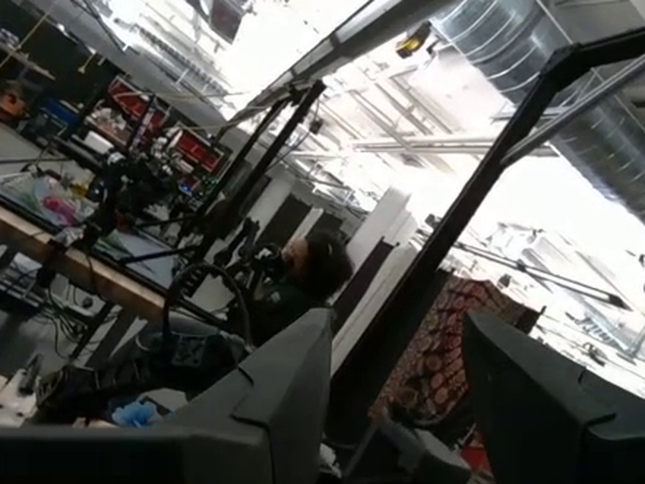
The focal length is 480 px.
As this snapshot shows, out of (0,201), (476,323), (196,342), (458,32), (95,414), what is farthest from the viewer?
(458,32)

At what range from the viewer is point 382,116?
14.587 ft

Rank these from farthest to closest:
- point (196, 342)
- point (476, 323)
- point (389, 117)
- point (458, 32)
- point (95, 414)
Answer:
point (389, 117) → point (458, 32) → point (95, 414) → point (196, 342) → point (476, 323)

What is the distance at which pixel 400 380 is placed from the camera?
122.15 inches

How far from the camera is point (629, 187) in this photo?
2.453m

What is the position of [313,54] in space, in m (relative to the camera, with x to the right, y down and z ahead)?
(-0.049, -1.202, 3.077)

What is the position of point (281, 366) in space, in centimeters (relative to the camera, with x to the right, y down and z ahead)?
(-0.6, 2.0, 7.5)

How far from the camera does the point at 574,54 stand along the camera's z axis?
2.413 feet

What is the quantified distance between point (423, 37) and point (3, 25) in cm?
444.3

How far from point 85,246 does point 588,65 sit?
1.644 metres

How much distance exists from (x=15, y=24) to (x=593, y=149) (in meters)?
5.549

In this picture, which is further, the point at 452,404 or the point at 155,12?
the point at 155,12

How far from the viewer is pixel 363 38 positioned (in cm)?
235.9

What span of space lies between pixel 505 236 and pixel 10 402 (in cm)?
396.9

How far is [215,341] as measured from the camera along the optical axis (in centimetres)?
52.8

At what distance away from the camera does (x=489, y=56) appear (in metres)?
2.382

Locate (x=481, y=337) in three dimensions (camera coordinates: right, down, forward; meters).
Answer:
(0.030, 0.018, 0.088)

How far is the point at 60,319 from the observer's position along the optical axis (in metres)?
2.488

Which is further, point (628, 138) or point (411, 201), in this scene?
point (411, 201)

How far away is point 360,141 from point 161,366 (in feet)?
15.015

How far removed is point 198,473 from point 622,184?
294.6 centimetres

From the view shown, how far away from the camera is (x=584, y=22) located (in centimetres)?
221.5

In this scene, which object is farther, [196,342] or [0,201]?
[0,201]
